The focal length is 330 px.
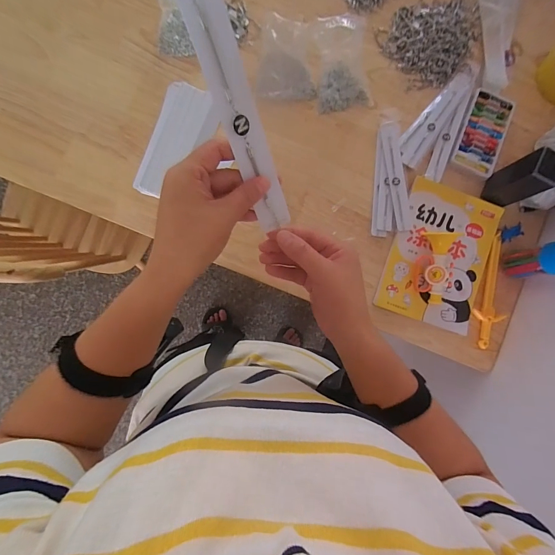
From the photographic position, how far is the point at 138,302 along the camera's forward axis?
0.853 feet

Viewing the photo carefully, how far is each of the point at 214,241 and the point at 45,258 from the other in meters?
0.52

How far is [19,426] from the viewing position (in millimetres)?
272

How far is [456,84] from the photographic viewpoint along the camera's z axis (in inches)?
25.98

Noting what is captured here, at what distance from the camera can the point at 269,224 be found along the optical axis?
31.4 centimetres

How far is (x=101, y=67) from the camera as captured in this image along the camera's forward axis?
611mm

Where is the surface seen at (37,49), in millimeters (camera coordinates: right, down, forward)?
(-415, -392, 592)

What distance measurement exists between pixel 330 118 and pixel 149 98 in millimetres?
335

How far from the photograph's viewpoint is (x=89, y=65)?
60.7cm

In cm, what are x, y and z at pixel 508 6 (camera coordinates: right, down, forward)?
(46.5, -54.4, 68.4)

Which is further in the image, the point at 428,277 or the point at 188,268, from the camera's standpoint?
the point at 428,277

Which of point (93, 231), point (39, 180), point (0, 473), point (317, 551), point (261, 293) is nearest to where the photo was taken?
point (317, 551)

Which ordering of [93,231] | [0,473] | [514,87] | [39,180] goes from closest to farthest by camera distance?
1. [0,473]
2. [39,180]
3. [514,87]
4. [93,231]

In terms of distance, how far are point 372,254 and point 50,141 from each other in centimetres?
60.1

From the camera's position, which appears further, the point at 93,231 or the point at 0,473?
the point at 93,231

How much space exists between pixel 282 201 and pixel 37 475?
0.28 metres

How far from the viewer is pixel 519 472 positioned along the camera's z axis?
478 mm

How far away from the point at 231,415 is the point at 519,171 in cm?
61.3

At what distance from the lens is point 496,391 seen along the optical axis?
1.864 feet

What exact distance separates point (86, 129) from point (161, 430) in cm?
57.6

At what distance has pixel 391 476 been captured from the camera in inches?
8.42

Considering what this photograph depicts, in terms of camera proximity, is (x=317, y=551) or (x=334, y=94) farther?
(x=334, y=94)

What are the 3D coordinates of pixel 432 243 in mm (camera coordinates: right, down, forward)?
(282, -61, 602)
